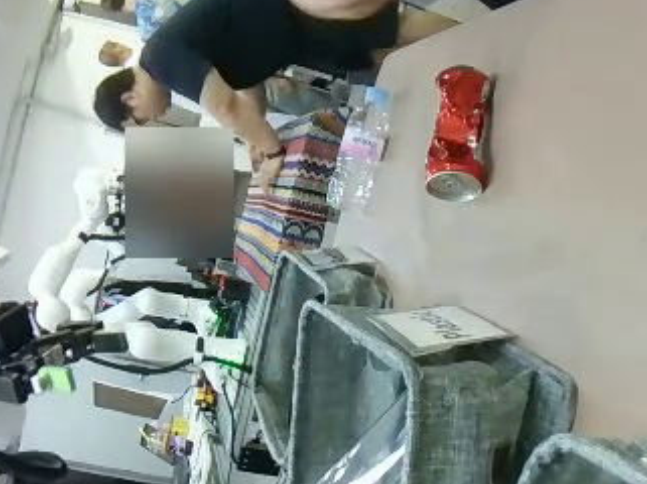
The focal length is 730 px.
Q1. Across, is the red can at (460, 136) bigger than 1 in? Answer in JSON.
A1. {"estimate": true}

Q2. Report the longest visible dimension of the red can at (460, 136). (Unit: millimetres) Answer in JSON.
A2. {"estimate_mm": 125}

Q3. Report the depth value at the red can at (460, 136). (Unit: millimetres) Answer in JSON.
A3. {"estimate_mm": 635}

